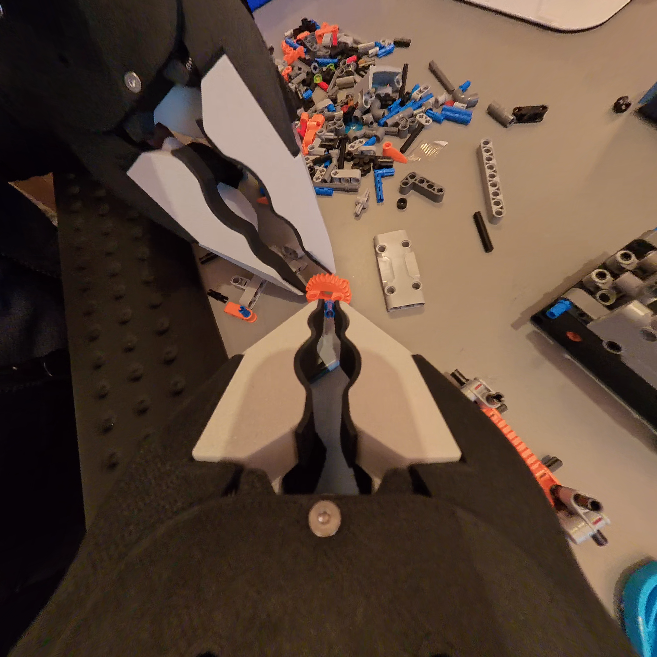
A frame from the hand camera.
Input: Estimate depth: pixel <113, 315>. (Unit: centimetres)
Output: 19.0 cm.
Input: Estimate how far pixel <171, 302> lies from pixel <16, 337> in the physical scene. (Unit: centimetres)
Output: 12.2 cm.
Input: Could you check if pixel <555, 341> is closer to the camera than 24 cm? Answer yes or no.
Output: Yes.
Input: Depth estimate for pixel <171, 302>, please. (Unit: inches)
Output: 7.4 in.
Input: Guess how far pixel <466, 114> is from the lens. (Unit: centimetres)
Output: 21.8 cm.
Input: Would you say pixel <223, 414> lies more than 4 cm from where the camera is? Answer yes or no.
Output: Yes.
